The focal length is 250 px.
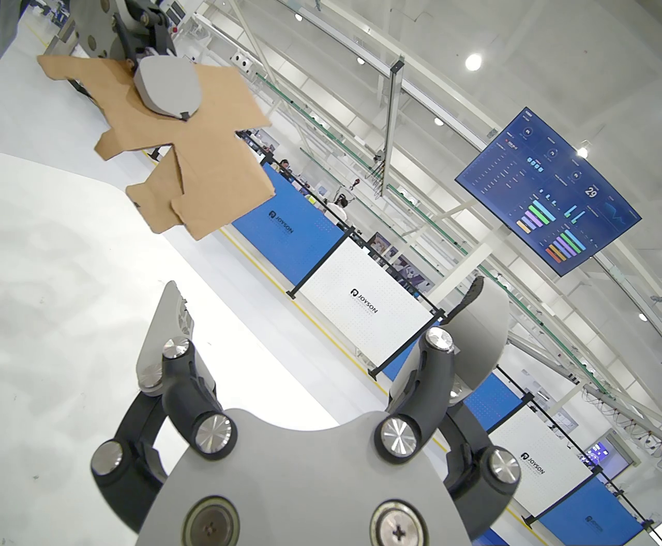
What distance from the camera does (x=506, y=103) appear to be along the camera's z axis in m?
3.197

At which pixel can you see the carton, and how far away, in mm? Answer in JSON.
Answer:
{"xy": [207, 155], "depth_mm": 224}

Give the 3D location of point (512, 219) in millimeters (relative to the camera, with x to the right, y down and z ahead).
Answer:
(2139, -457, 2586)

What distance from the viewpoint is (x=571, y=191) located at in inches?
91.62

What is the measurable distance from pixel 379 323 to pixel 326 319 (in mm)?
660

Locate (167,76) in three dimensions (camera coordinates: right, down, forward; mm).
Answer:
(-122, -153, 200)

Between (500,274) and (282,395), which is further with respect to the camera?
(500,274)

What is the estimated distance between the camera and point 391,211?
4.888m

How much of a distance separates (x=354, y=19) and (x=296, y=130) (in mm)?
2101

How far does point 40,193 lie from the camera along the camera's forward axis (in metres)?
0.461

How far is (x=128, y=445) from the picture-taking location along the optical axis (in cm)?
7.0

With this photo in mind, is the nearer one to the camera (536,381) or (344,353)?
(344,353)

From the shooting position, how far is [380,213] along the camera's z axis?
15.784ft

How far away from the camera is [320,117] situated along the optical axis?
4974 millimetres

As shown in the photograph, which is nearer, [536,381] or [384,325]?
[384,325]

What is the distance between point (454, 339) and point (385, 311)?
2.956m

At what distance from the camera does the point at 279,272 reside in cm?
320.1

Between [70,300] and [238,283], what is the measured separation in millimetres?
2034
